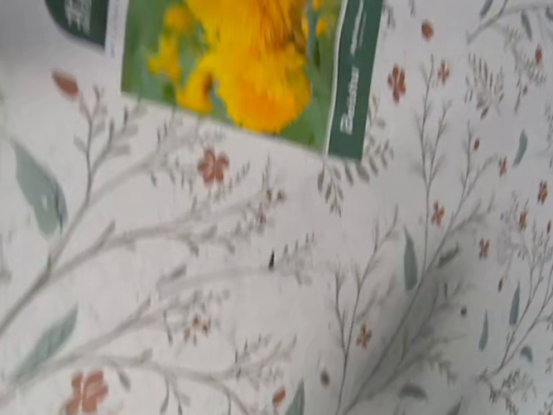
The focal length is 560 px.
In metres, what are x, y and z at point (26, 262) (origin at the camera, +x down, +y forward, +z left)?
(0.016, 0.167, 0.078)

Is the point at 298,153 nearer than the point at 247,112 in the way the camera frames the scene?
No

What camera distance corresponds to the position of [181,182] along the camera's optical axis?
20.6cm

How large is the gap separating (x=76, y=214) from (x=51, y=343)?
3.9 centimetres

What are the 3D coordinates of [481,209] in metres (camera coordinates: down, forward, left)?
(0.001, 0.369, -0.129)

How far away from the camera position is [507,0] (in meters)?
0.38

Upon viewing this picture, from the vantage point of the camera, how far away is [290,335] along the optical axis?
0.25 meters

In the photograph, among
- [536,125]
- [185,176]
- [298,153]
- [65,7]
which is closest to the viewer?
[65,7]

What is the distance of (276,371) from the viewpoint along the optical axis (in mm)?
246

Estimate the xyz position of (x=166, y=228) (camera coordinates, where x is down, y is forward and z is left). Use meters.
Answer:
(0.007, 0.202, 0.041)

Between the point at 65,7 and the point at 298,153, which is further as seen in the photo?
the point at 298,153

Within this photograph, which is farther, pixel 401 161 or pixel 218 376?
pixel 401 161

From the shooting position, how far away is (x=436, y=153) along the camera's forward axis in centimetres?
32.8

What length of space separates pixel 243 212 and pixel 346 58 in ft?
0.29

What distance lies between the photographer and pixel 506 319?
0.41 m

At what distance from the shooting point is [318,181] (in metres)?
0.26

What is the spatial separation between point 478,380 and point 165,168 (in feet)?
0.91

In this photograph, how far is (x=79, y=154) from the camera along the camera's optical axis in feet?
0.58

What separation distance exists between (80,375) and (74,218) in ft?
0.16

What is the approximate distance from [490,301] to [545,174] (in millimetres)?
111

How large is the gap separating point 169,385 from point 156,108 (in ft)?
0.32

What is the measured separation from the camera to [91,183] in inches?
7.11

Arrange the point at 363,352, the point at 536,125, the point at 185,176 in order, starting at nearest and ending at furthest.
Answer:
the point at 185,176 < the point at 363,352 < the point at 536,125
